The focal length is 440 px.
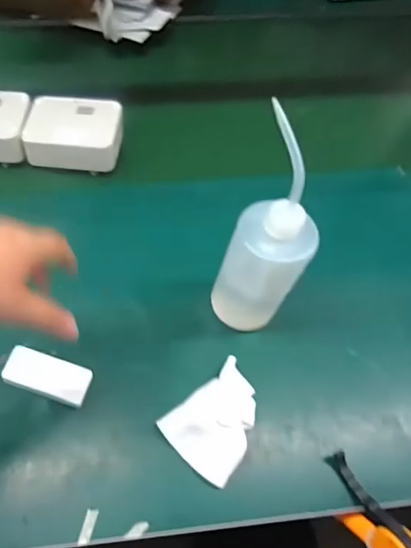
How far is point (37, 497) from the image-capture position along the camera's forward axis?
0.387 metres

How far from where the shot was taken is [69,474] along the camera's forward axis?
405 mm

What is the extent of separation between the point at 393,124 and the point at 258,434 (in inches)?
22.38

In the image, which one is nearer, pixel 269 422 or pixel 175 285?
pixel 269 422

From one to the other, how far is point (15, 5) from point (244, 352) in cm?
75.6

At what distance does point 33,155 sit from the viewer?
23.91 inches

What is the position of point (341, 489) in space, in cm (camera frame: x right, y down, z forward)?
(13.6, 22.6, 45.5)

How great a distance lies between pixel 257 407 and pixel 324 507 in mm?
120

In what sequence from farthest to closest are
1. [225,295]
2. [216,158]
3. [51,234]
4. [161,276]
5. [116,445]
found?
[216,158], [161,276], [225,295], [116,445], [51,234]

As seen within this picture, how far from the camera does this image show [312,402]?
0.507 metres

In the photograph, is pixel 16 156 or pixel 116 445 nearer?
pixel 116 445

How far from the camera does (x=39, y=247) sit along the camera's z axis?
31.4 cm

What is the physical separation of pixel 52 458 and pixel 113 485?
2.69 inches

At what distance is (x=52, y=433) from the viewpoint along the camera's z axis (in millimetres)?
422

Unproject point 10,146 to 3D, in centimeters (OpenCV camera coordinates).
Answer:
(-27.4, -17.0, 60.3)

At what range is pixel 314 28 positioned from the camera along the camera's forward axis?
3.329ft

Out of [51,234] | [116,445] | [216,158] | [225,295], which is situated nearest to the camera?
[51,234]

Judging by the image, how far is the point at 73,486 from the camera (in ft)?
1.308

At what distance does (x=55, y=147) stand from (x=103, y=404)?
35.6 centimetres

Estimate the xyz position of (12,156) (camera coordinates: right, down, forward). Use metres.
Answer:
(-0.273, -0.158, 0.607)

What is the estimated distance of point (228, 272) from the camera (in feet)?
1.587

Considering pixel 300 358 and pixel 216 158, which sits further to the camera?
pixel 216 158

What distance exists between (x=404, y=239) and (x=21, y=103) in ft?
1.830
